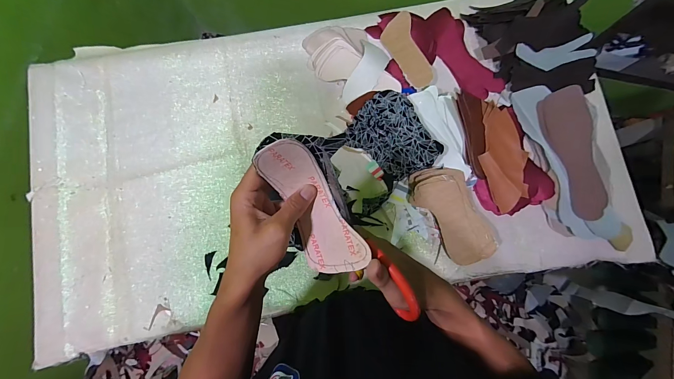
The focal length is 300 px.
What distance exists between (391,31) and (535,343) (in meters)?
1.253

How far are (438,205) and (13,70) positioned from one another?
1078 millimetres

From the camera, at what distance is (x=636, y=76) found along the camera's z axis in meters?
1.092

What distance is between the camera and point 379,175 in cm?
60.0

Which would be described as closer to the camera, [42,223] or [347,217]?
[347,217]

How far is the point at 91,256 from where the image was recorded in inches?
23.04

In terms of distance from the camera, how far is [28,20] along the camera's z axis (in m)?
0.750

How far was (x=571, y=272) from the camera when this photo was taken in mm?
1163

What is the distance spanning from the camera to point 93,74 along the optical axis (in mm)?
629

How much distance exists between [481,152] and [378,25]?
35.2 cm

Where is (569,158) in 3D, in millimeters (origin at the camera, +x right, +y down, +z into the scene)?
(442, -59, 565)

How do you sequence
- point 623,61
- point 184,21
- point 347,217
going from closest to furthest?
point 347,217 < point 623,61 < point 184,21

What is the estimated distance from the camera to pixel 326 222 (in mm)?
310

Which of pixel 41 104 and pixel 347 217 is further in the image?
pixel 41 104

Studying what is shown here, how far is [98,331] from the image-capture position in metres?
0.573

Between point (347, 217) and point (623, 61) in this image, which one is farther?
point (623, 61)

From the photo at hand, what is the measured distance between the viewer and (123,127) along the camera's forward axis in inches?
24.65

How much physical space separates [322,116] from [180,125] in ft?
0.987

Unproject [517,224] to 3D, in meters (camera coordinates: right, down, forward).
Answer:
(0.363, 0.071, 0.599)

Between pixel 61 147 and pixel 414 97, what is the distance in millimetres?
732

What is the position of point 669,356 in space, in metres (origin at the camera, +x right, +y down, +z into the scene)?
(0.753, 0.378, 0.672)

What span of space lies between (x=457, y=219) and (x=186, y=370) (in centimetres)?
47.5

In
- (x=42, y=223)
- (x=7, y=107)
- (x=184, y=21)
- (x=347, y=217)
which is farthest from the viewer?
(x=184, y=21)
